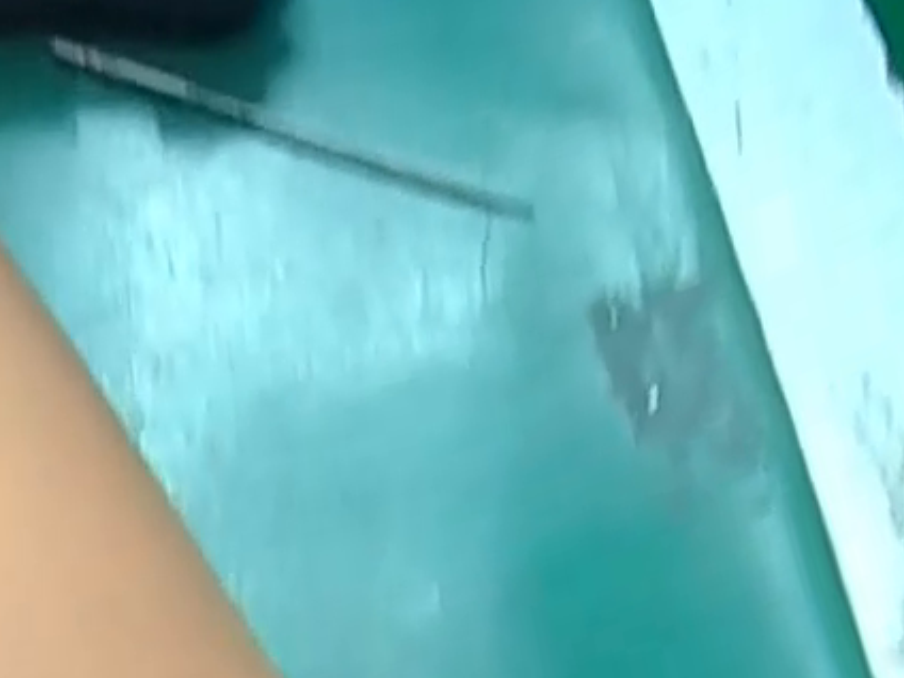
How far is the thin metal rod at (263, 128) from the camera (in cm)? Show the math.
Endpoints: (49, 43), (528, 221)
True span ≈ 9.7 cm
Span in the image = √((528 − 49)² + (221 − 43)²) = 511 px
Focal length ≈ 1330 px
Distance = focal length × true span / span in the image = 1330 × 9.7 / 511 = 25.2 cm
